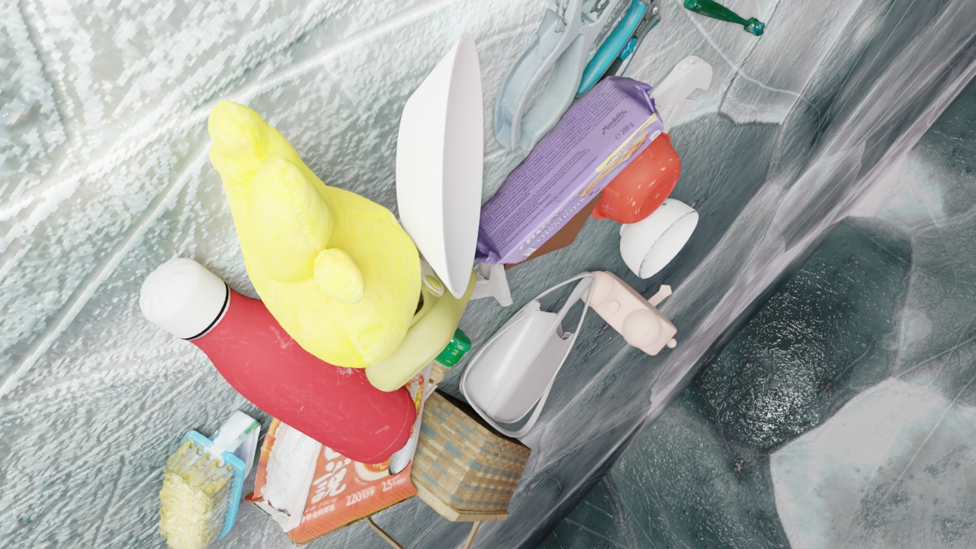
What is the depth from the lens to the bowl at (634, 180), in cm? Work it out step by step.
Edge pixels: (594, 217), (670, 143)
Actual size across the view ≈ 12.5 cm
Size in pixels = √((670 - 594)² + (217 - 143)²) = 106 px
Focal length ≈ 700 px
Depth = focal length · actual size / size in pixels = 700 · 12.5 / 106 = 82.5 cm
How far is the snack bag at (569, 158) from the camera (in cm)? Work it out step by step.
Edge pixels: (475, 258), (651, 86)
Actual size across the view ≈ 21.0 cm
Size in pixels = √((651 - 475)² + (258 - 86)²) = 246 px
Depth = focal length · actual size / size in pixels = 700 · 21.0 / 246 = 59.8 cm
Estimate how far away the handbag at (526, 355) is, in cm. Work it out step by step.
Edge pixels: (588, 272), (505, 435)
Actual size across the view ≈ 23.1 cm
Size in pixels = √((588 - 505)² + (435 - 272)²) = 183 px
Depth = focal length · actual size / size in pixels = 700 · 23.1 / 183 = 88.4 cm
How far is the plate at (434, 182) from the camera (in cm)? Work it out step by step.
Edge pixels: (461, 36), (461, 296)
Actual size across the view ≈ 17.6 cm
Size in pixels = 296 - 36 = 260 px
Depth = focal length · actual size / size in pixels = 700 · 17.6 / 260 = 47.4 cm
